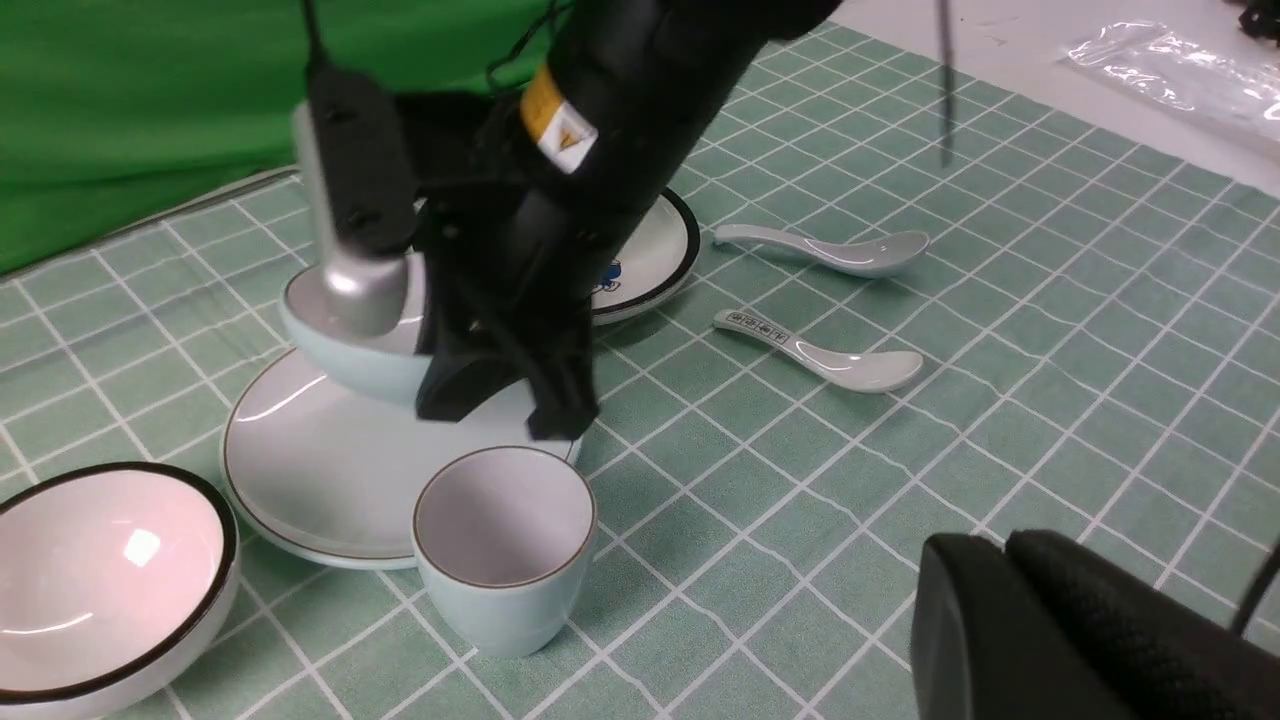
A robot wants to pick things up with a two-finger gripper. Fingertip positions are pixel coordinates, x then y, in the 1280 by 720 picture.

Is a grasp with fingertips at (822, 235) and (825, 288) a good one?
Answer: Yes

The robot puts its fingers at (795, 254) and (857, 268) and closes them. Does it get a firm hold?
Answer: No

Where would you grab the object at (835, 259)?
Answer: [[858, 238], [869, 292]]

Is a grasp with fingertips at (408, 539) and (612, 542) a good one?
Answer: Yes

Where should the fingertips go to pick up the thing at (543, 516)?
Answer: [[397, 568], [616, 544]]

